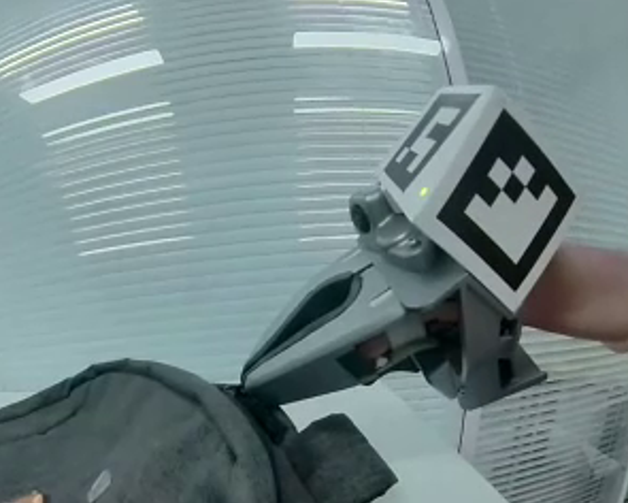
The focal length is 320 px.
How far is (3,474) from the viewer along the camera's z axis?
122 mm

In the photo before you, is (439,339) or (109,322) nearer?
(439,339)

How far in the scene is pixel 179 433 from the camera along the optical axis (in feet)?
0.497

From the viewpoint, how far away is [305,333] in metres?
0.174

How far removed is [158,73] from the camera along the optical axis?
52.5 cm

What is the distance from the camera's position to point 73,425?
0.189 m

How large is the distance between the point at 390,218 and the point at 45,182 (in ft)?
1.988

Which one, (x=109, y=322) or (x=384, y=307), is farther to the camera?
(x=109, y=322)

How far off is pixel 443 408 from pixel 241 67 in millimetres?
710

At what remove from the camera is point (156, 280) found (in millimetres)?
496

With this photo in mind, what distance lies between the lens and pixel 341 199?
21.84 inches

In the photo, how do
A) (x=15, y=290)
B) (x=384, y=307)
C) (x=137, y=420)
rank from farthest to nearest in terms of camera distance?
(x=15, y=290), (x=137, y=420), (x=384, y=307)

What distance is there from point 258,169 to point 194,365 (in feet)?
1.135

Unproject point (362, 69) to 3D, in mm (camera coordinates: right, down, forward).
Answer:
(92, -325, 580)

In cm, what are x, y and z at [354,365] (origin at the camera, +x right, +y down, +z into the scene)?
(2.2, 5.7, 15.7)

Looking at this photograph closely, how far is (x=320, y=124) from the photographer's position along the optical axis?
1.836 feet

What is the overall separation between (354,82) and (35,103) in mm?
583

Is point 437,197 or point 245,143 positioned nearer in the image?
point 437,197

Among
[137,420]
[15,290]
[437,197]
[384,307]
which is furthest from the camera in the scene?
[15,290]

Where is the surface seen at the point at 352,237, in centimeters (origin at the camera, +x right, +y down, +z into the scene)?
(6.3, -2.4, 55.2)

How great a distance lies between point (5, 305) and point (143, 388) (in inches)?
20.18

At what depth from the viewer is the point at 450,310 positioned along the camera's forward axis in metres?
0.144

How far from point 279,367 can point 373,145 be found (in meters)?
0.488
